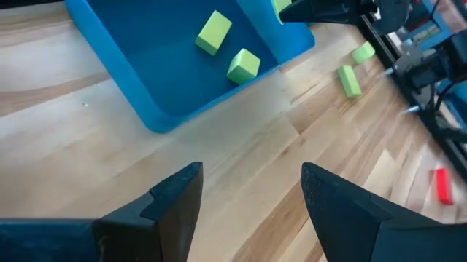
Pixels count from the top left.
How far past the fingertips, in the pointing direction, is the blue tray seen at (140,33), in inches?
7.8 inches
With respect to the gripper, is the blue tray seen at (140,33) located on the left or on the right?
Left
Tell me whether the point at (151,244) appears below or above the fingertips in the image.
Below
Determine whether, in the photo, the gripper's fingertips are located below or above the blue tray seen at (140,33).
Below
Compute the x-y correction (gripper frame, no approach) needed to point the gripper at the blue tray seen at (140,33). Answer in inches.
Left 4.8 inches / up 2.8 inches
